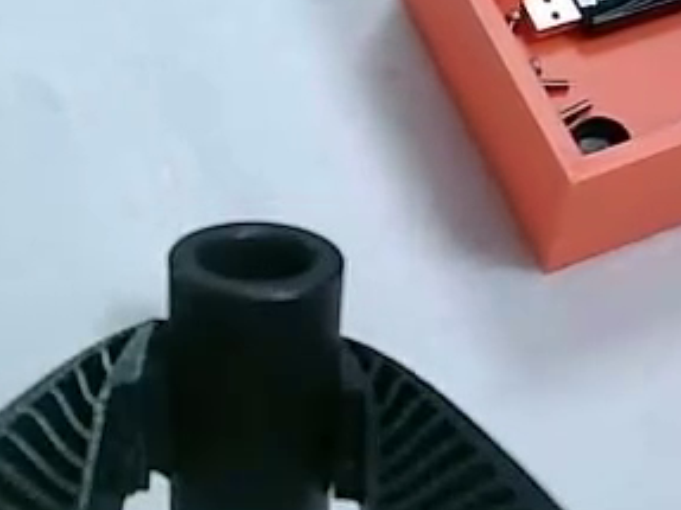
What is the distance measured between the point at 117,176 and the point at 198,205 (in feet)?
0.084

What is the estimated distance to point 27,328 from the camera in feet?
0.914

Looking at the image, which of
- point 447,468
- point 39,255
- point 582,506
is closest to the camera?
point 447,468

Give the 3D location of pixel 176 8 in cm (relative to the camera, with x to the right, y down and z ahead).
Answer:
(-5.0, -7.5, 31.9)

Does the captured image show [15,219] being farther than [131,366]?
Yes

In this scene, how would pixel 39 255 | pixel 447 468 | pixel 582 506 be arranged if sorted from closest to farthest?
pixel 447 468 < pixel 582 506 < pixel 39 255

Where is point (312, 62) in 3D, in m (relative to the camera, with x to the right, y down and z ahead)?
(-0.008, -0.056, 0.306)

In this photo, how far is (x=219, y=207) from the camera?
0.950ft

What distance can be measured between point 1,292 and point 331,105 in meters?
0.104

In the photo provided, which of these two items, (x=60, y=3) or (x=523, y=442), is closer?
(x=523, y=442)

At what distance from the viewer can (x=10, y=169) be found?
0.299 m

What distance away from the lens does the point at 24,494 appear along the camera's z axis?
10.1cm

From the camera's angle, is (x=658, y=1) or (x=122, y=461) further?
(x=658, y=1)

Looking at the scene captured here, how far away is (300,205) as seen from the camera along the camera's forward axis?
288 mm

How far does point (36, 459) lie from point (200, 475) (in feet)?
0.095

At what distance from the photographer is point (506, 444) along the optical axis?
0.257 metres

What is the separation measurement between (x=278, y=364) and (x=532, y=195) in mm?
148

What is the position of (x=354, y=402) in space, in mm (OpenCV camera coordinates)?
(2, 17, 127)

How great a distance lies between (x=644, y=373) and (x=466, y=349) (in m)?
0.042

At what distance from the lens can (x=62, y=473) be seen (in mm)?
105

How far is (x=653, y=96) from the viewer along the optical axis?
0.951 ft

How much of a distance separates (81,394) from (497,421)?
157mm

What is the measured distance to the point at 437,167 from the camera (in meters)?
0.289
